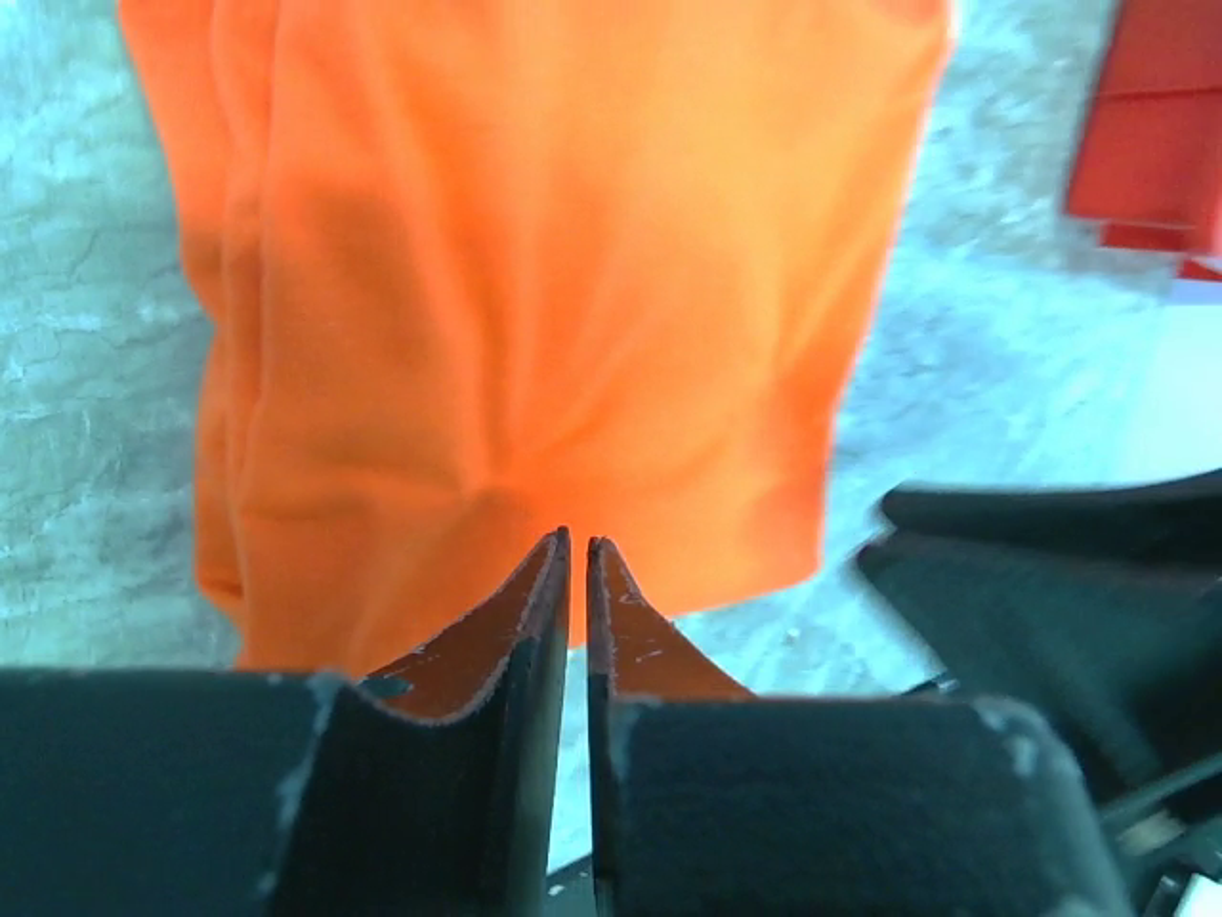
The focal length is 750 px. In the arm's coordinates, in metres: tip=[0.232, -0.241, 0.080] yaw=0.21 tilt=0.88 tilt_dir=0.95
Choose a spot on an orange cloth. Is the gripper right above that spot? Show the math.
Orange cloth: at (531, 266)
Where the gripper would land: (460, 489)
Gap right in the image ≈ 0.021 m
Gap up in the image ≈ 0.052 m
Image right, in the arm's axes = (cos(yaw), sin(yaw)) = (cos(0.21), sin(0.21)) = (0.978, 0.208)
Image up, in the arm's axes = (-sin(yaw), cos(yaw)) = (-0.208, 0.978)
Move = gap right × image right + gap up × image up = 0.021 × (0.978, 0.208) + 0.052 × (-0.208, 0.978) = (0.010, 0.055) m
Target = tip + move = (0.232, -0.241) + (0.010, 0.055) = (0.242, -0.186) m
Length of the move = √(0.010² + 0.055²) = 0.056 m
Lined up (within 0.02 m)? 0.056 ≥ 0.02, so no
